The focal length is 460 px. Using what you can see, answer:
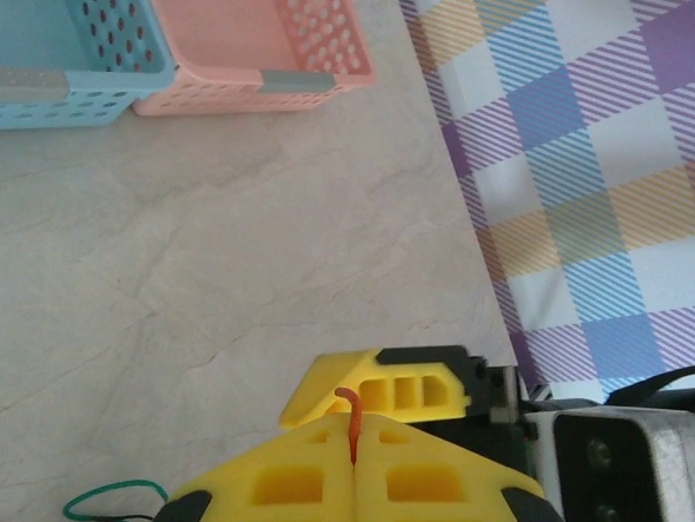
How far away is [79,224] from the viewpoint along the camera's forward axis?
29.8 cm

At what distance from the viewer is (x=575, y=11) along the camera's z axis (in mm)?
592

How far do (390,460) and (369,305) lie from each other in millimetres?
401

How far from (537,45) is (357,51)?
336 mm

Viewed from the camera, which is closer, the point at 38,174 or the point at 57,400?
the point at 57,400

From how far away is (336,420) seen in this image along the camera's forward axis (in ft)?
0.280

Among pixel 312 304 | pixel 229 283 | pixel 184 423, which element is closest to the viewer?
pixel 184 423

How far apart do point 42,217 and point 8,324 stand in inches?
2.66

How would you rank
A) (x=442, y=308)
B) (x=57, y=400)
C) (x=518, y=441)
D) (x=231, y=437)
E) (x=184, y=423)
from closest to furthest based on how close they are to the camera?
(x=518, y=441)
(x=57, y=400)
(x=184, y=423)
(x=231, y=437)
(x=442, y=308)

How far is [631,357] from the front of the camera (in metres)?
0.633

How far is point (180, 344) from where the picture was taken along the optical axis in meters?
0.326

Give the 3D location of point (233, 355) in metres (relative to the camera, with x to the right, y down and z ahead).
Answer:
(-0.087, 0.072, 0.352)

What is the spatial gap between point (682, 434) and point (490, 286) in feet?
1.805

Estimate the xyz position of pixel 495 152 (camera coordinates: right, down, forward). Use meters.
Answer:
(0.224, -0.164, 0.698)

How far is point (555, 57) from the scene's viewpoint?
61.9 cm

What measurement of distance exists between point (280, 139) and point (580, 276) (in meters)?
0.472

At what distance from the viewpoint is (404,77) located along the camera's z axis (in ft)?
2.059

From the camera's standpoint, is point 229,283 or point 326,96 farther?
point 326,96

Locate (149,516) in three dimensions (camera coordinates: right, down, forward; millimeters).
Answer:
(-123, 159, 284)

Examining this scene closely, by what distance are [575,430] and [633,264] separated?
555mm

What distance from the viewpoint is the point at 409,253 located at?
0.540m

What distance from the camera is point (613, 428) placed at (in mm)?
133

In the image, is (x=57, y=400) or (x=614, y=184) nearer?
(x=57, y=400)
